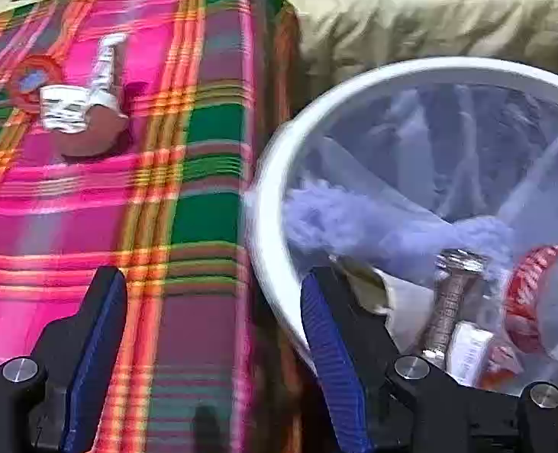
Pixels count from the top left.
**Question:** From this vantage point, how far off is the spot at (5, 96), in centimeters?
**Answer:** 35.3 centimeters.

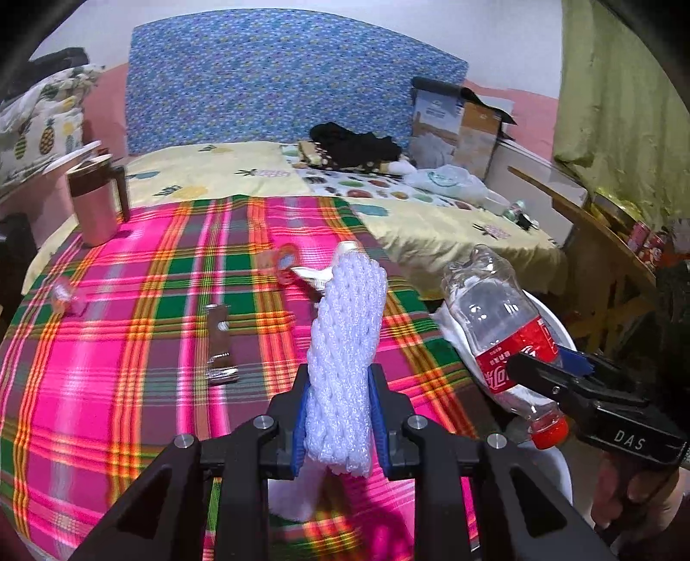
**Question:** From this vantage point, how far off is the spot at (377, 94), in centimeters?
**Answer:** 112.4 centimeters.

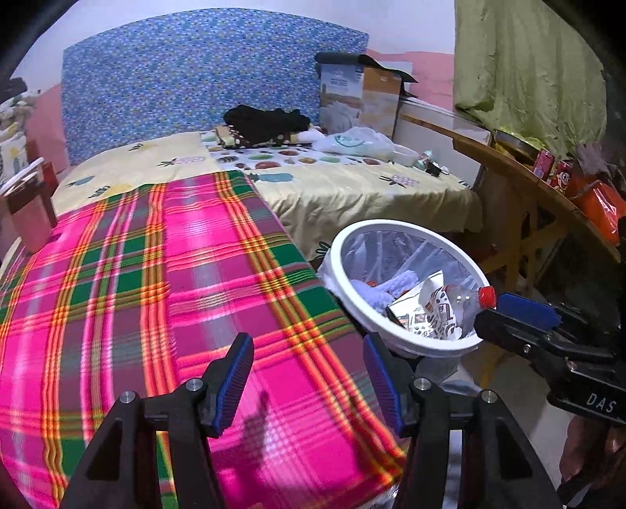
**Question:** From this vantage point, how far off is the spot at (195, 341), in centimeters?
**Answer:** 18.4 centimeters.

